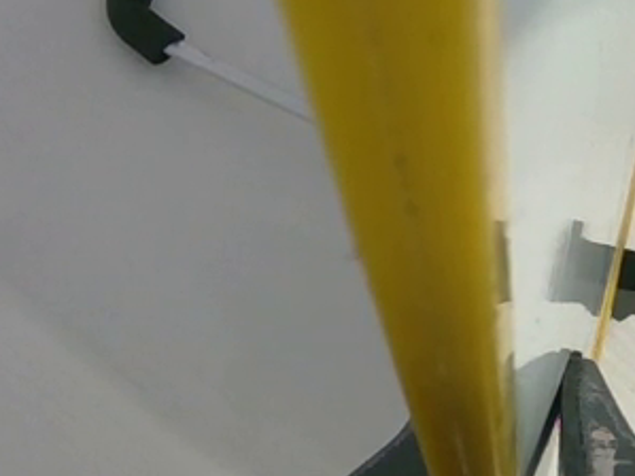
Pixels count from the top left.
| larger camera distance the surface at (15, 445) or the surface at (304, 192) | the surface at (304, 192) |
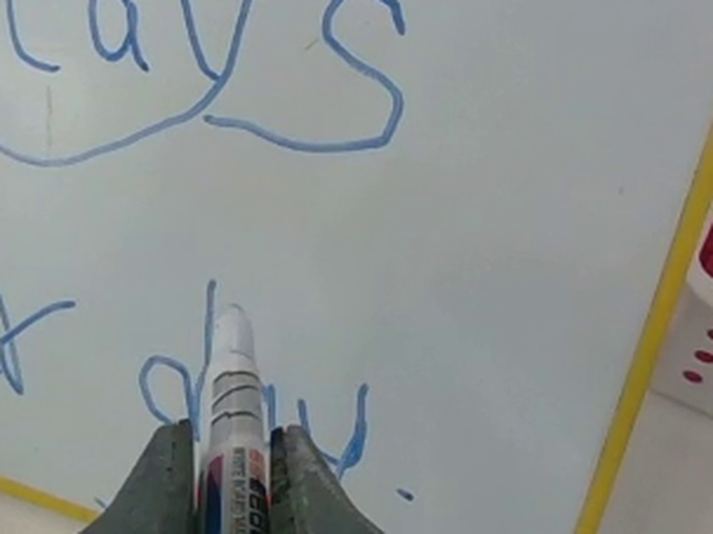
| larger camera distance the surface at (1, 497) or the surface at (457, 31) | the surface at (1, 497) |
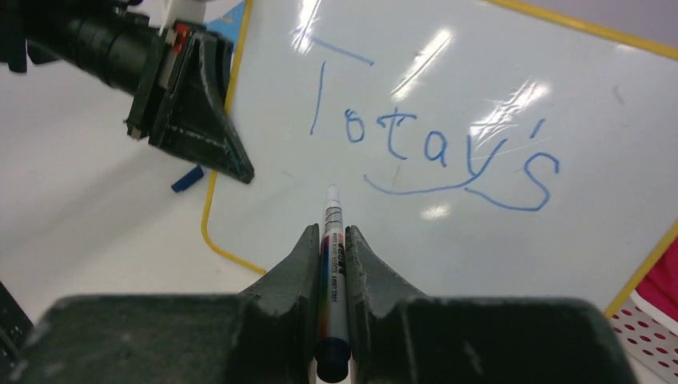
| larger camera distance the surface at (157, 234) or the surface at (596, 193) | the surface at (157, 234) |
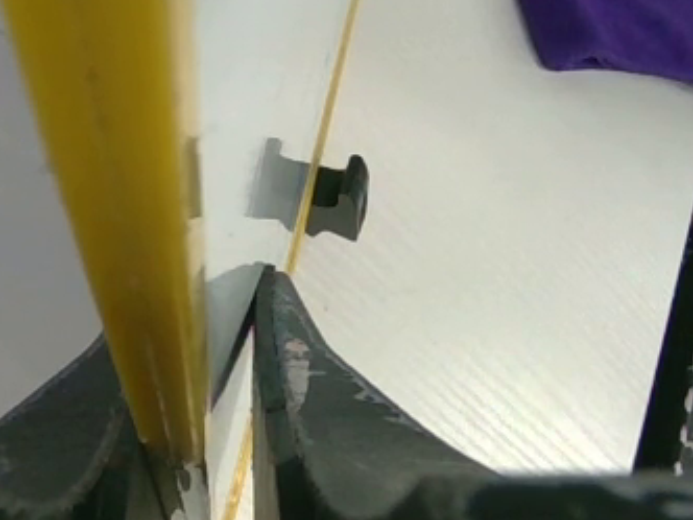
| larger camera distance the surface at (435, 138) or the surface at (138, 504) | the surface at (435, 138) |
